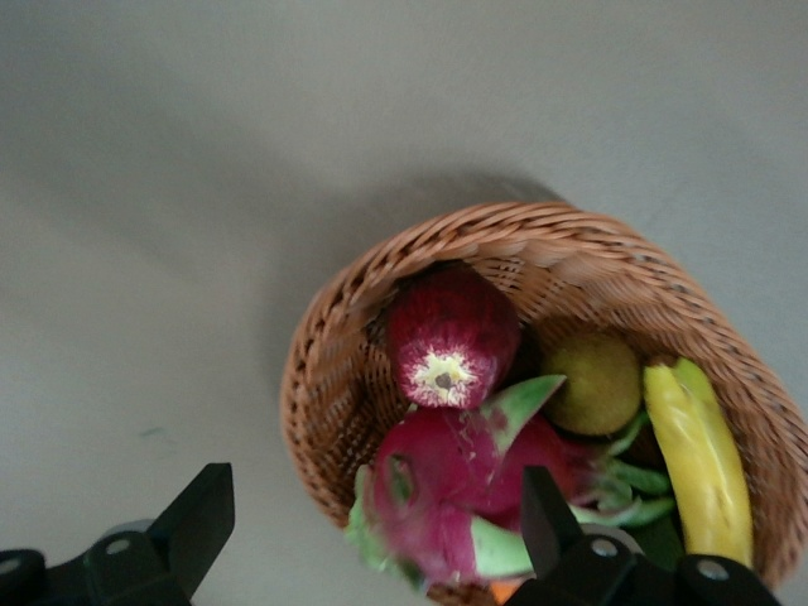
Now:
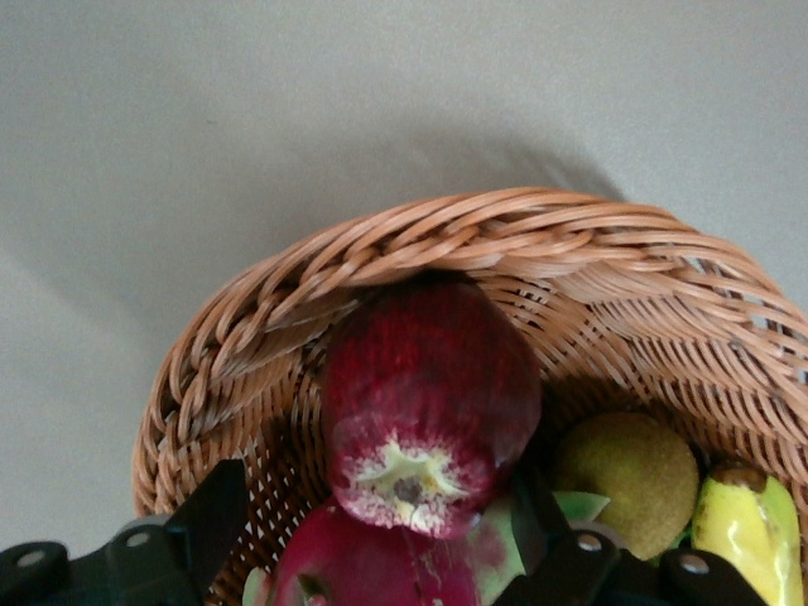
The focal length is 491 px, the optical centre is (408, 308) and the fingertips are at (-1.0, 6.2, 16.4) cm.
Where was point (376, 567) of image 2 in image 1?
[434, 442]
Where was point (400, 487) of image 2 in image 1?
[439, 379]
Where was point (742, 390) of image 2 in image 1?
[649, 304]
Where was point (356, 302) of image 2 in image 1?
[397, 289]
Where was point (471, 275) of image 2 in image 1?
[467, 262]
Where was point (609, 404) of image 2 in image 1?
[577, 333]
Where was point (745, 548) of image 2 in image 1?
[674, 406]
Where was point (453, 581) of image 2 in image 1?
[480, 441]
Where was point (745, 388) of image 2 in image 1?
[649, 302]
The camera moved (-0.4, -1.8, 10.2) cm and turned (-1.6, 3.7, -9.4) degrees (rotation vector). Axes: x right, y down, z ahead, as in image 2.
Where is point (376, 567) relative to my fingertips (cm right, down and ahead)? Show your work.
Same point in image 1: (434, 442)
Lens distortion: small
Corrected for the turn = (434, 442) rotated by (1.6, -3.7, 9.4) degrees = (381, 427)
Parallax in y = 427 - 567 = -140 px
Pixels from centre = 427 - 308 = 119 px
Depth = (focal length × move down - pixels from centre × move ahead) / parallax = (491 × (-1.8) - 119 × 10.2) / (-140) = (-883.8 - 1213.8) / (-140) = -2097.6 / (-140) = 15.0 cm
Right of the camera = (x - centre x) × depth / focal length = (376 - 408) × 15.0 / 491 = -1.0 cm
Down from the camera = (y - centre y) × depth / focal length = (567 - 308) × 15.0 / 491 = 7.9 cm
Offset = (right, down, depth) - fingertips = (-1.0, 7.9, 15.0) - (-1.0, 6.2, 16.4) = (0.0, 1.7, -1.4) cm
Between the fingers? maybe
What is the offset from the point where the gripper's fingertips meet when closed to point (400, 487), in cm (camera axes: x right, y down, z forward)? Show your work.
Same point in image 1: (439, 379)
Lens distortion: small
Corrected for the turn = (439, 379) rotated by (1.6, -3.7, 9.4) degrees = (397, 367)
Parallax in y = 367 - 487 = -120 px
Pixels from centre = 367 - 308 = 59 px
Depth = (focal length × move down - pixels from centre × move ahead) / parallax = (491 × (-1.8) - 59 × 10.2) / (-120) = (-883.8 - 601.8) / (-120) = -1485.6 / (-120) = 12.4 cm
Right of the camera = (x - centre x) × depth / focal length = (400 - 408) × 12.4 / 491 = -0.2 cm
Down from the camera = (y - centre y) × depth / focal length = (487 - 308) × 12.4 / 491 = 4.5 cm
Offset = (right, down, depth) - fingertips = (-0.2, 4.5, 12.4) - (-1.0, 6.2, 16.4) = (0.8, -1.7, -4.0) cm
Between the fingers? no
